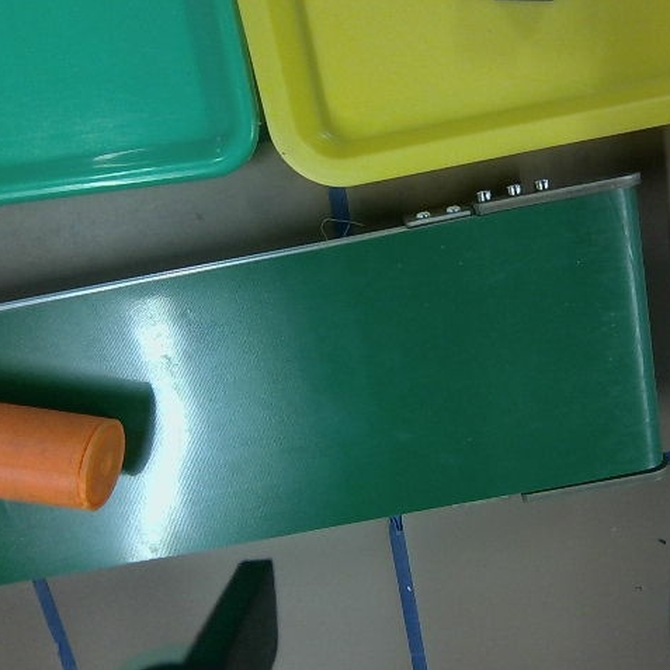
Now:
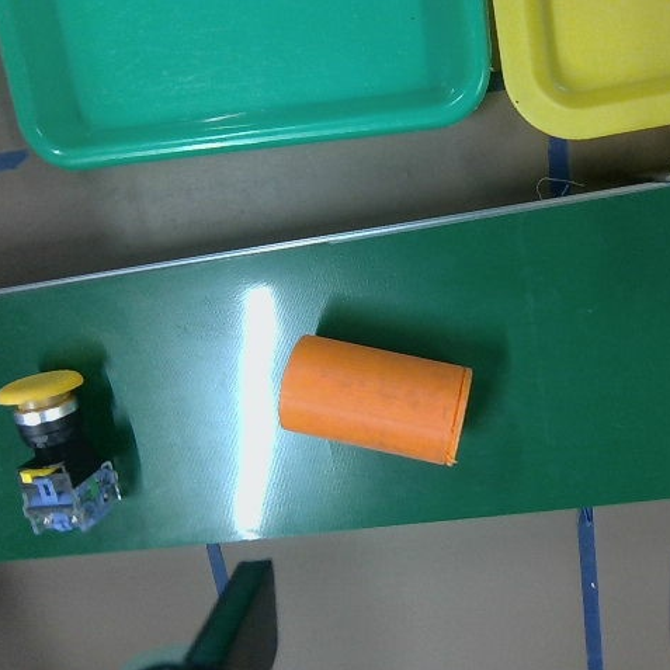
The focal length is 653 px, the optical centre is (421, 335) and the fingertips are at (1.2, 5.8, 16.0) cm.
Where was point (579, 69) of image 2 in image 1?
[346, 120]
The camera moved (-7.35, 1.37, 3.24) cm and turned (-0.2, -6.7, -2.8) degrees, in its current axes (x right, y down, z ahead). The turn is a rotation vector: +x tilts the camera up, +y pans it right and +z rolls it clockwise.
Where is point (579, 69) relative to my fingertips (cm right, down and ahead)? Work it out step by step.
In image 1: (346, 120)
Lens distortion: small
Without the rotation = (346, 120) rotated by (0.2, 6.7, 2.8) degrees = (433, 117)
Shift in x = 433 - 579 = -146 px
Pixels from centre = 433 - 421 = 12 px
Depth = (focal length * move right - pixels from centre * move ahead) / shift = (653 * (-7.35) - 12 * 3.24) / (-146) = (-4799.55 - 38.88) / (-146) = -4838.43 / (-146) = 33.1 cm
Right of the camera = (x - centre x) * depth / focal length = (579 - 421) * 33.1 / 653 = 8.0 cm
Down from the camera = (y - centre y) * depth / focal length = (69 - 335) * 33.1 / 653 = -13.5 cm
From the fingertips = (right, down, depth) - fingertips = (8.0, -13.5, 33.1) - (1.2, 5.8, 16.0) = (6.8, -19.3, 17.1) cm
Would the fingertips close on that exact spot? no
